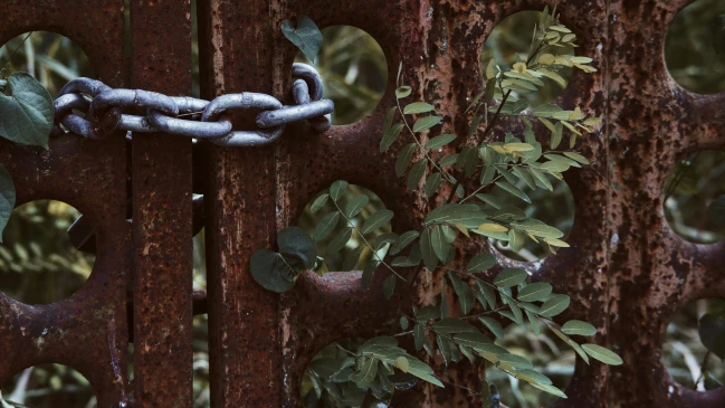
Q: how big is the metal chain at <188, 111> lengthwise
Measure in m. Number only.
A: 0.165
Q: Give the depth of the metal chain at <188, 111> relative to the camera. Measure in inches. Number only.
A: 27.6
